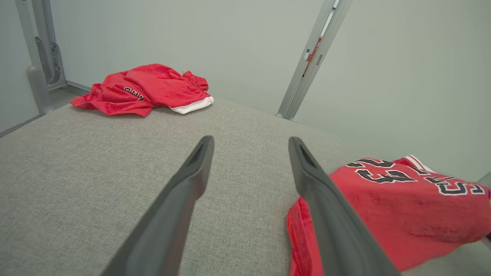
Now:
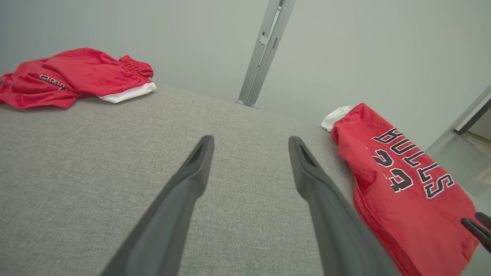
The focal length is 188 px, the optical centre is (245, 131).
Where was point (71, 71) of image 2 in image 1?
[148, 85]
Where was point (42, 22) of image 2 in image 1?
[111, 37]
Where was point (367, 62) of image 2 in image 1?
[417, 81]
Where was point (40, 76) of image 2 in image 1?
[124, 87]
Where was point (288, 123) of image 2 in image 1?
[335, 141]
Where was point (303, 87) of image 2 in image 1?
[346, 103]
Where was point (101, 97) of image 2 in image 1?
[172, 108]
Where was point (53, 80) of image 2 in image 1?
[134, 92]
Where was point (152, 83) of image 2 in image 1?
[211, 97]
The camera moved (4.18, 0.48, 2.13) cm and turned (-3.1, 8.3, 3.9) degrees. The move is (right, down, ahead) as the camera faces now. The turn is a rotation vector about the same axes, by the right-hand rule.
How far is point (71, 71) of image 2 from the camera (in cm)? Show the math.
Same point in image 1: (148, 85)
Lens distortion: too large to triangulate
Estimated depth ≈ 26.7 cm
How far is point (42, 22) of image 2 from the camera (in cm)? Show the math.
Same point in image 1: (111, 37)
Lens distortion: too large to triangulate
Estimated depth ≈ 57.9 cm
